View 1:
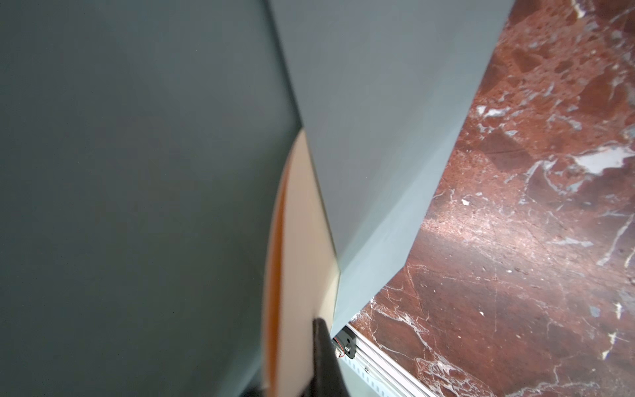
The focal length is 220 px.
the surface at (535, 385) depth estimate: 21.5 cm
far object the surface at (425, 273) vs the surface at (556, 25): the surface at (425, 273)
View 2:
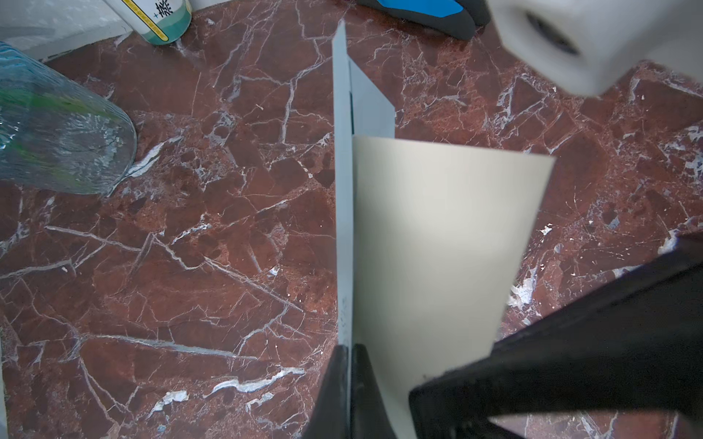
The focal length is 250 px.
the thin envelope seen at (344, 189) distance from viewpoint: 7.6 cm
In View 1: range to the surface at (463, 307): 24.0 cm
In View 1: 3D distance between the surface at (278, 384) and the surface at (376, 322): 34.8 cm
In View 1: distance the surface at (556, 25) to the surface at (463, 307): 23.1 cm
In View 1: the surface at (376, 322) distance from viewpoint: 36.0 cm
